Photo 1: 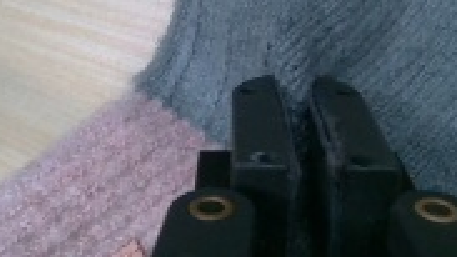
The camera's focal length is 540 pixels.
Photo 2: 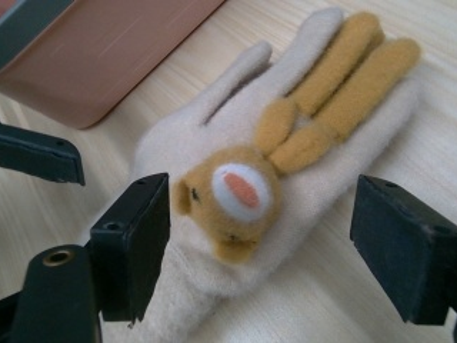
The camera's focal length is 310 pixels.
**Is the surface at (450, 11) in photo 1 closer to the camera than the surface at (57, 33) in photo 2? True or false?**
True.

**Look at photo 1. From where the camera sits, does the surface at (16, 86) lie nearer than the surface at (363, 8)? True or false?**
False.

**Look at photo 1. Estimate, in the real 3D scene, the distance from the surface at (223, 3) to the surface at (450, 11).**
47 mm.

